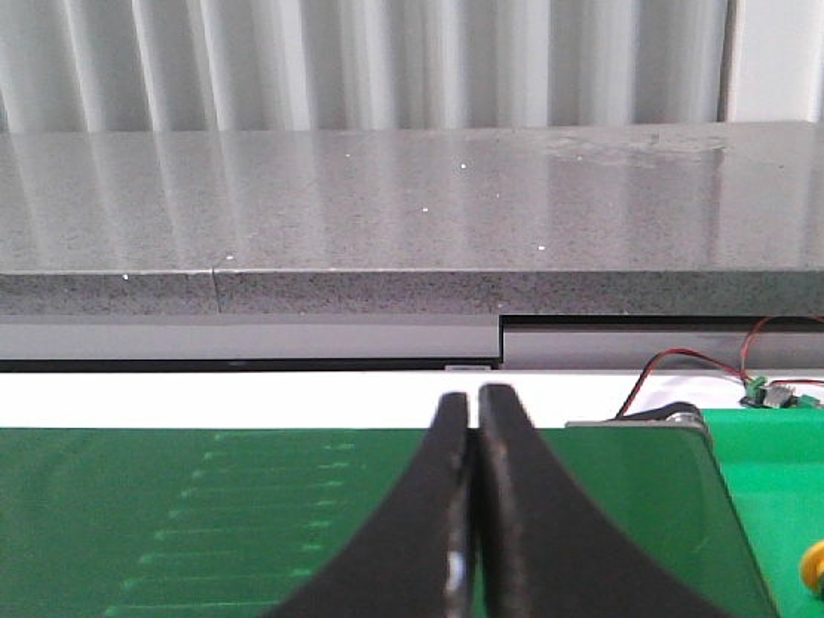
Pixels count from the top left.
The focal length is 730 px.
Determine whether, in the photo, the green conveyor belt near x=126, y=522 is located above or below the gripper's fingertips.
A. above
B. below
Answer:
B
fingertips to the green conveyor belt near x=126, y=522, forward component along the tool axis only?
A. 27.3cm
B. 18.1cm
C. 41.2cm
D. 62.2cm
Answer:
B
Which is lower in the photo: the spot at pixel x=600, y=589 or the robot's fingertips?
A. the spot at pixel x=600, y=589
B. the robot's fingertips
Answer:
A
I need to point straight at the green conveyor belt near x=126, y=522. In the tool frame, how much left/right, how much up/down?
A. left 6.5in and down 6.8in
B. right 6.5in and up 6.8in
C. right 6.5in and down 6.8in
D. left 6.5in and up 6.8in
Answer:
A
